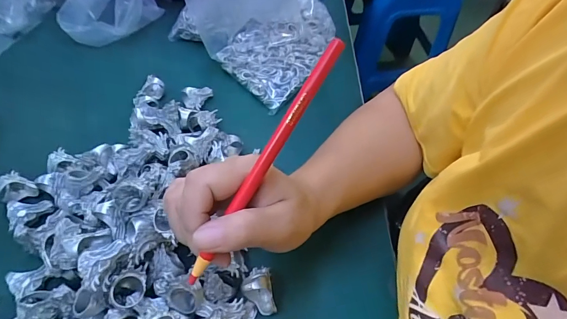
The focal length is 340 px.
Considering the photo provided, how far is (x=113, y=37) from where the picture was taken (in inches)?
18.31

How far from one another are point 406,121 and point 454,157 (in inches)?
2.36

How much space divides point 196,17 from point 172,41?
5.6cm

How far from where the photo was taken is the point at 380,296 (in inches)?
12.27

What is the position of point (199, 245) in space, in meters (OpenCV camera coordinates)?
(-0.047, 0.048, 0.192)

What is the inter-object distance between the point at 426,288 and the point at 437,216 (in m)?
0.052

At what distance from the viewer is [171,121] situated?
0.389m

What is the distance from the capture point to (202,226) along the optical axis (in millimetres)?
195

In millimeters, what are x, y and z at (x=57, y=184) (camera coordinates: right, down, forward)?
(-227, 25, 344)

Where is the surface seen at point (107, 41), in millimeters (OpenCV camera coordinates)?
(-241, -162, 470)

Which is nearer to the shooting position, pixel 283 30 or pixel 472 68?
pixel 472 68

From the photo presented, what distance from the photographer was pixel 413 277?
25.3 cm

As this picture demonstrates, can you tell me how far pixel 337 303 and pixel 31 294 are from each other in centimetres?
26.4

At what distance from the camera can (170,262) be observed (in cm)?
28.4

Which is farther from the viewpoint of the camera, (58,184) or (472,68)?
(58,184)

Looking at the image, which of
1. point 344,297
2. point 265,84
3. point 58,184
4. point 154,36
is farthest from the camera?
point 154,36

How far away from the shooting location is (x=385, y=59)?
1.301m

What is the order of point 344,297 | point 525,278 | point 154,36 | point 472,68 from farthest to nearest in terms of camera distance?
point 154,36, point 344,297, point 472,68, point 525,278

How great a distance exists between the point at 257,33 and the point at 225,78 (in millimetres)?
76

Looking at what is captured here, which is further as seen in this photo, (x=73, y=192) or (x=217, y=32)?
(x=217, y=32)

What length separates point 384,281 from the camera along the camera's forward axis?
12.48 inches

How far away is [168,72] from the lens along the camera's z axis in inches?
17.85

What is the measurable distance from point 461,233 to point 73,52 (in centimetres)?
53.0
